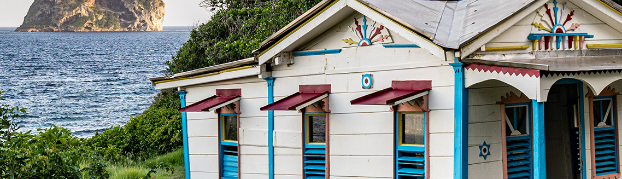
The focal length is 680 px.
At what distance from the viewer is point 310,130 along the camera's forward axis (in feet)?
30.4

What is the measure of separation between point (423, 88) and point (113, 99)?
5358cm

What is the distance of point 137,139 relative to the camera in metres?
20.3

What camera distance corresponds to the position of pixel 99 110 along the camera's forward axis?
171 feet

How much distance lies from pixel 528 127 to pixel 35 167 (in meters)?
6.98

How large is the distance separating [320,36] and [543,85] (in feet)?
10.6

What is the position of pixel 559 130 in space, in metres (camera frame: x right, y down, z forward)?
(3.42, 0.55, 9.46)

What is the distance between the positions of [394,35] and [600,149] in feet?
10.4

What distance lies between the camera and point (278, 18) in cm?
1943

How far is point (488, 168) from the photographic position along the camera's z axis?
321 inches

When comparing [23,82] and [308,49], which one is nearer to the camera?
[308,49]

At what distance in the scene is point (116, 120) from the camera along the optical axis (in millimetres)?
47610

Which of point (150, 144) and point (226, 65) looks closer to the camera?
point (226, 65)

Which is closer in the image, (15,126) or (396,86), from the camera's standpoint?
(396,86)

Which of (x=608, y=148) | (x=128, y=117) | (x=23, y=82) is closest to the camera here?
(x=608, y=148)

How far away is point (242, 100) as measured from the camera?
1005cm

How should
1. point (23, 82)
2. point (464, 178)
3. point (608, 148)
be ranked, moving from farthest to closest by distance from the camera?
point (23, 82)
point (608, 148)
point (464, 178)

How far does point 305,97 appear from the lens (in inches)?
355

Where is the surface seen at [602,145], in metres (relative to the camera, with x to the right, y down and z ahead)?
(3.81, 0.73, 9.02)

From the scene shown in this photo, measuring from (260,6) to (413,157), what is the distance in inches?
700

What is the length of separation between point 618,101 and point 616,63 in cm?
144

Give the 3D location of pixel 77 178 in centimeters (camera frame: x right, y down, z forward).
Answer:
(-358, 137, 1033)

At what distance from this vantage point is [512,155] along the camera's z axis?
8.38 meters
